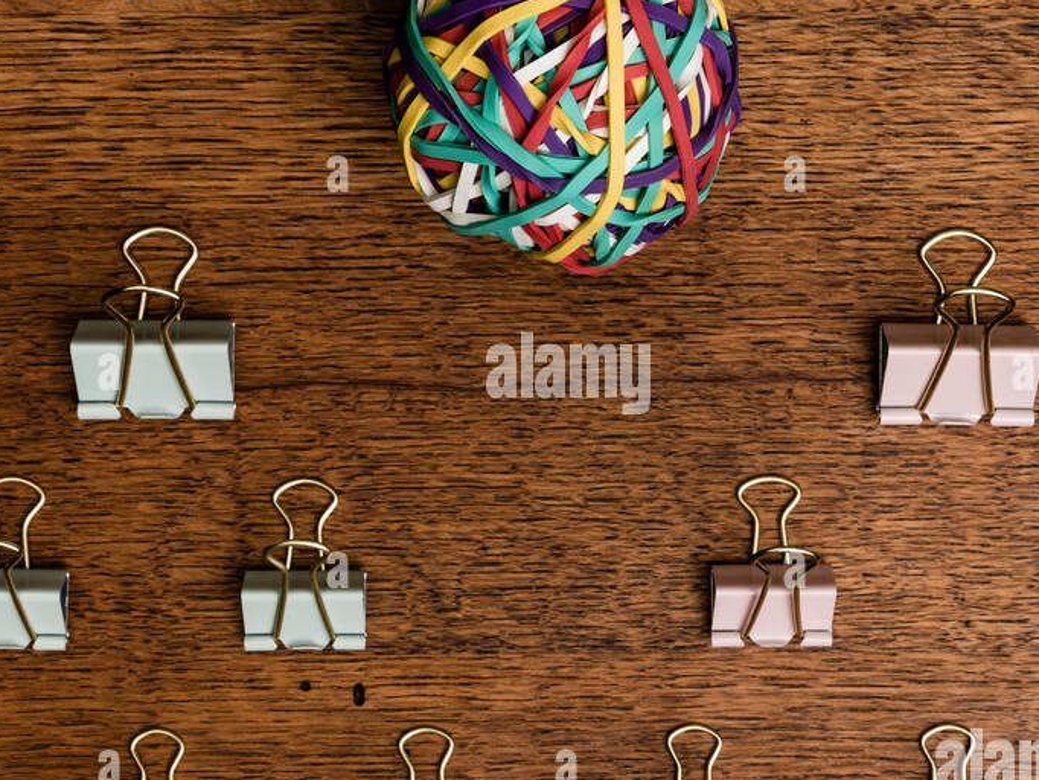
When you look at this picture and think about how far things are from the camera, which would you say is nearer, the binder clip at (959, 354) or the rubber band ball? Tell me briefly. Closer: the rubber band ball
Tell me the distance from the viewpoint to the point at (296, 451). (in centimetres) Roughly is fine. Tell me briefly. Roughly 30 centimeters.
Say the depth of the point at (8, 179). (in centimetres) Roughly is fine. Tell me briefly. Depth: 29 centimeters.
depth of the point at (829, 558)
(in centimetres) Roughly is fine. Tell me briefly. Close to 30 centimeters.
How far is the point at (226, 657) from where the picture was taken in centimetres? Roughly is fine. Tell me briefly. 30 centimeters.
